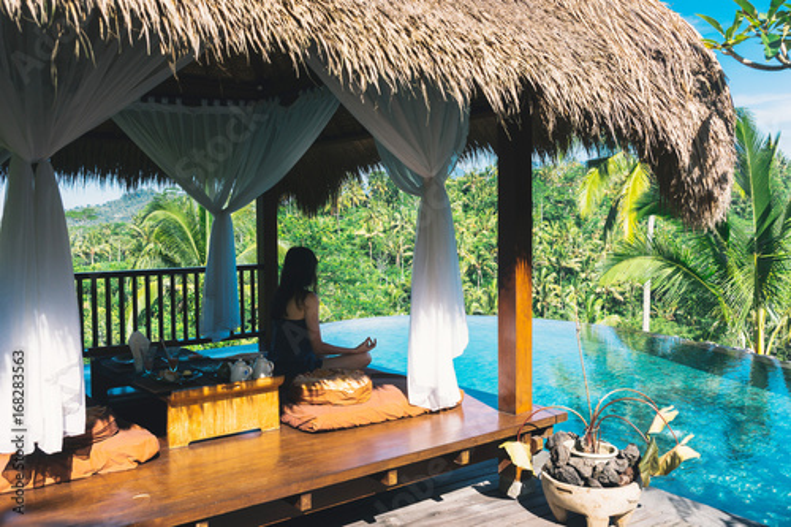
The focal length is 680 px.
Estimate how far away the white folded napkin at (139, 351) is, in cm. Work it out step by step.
Endpoints: (135, 330), (145, 370)
True size ~ 21.9 cm
Size in pixels = sqrt((145 - 135)**2 + (370 - 330)**2) = 41 px
Distance = focal length * true size / size in pixels = 680 * 21.9 / 41 = 363.2 cm
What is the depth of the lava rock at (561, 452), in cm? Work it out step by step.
Endpoints: (560, 443), (560, 467)
True size ~ 10.1 cm
Size in pixels = 467 - 443 = 24 px
Distance = focal length * true size / size in pixels = 680 * 10.1 / 24 = 286.2 cm
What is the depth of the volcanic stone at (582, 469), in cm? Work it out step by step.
Endpoints: (568, 464), (593, 464)
True size ~ 10.3 cm
Size in pixels = 593 - 568 = 25 px
Distance = focal length * true size / size in pixels = 680 * 10.3 / 25 = 280.2 cm
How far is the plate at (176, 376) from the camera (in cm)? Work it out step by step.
Endpoints: (155, 376), (202, 376)
True size ~ 22.3 cm
Size in pixels = 202 - 155 = 47 px
Distance = focal length * true size / size in pixels = 680 * 22.3 / 47 = 322.6 cm
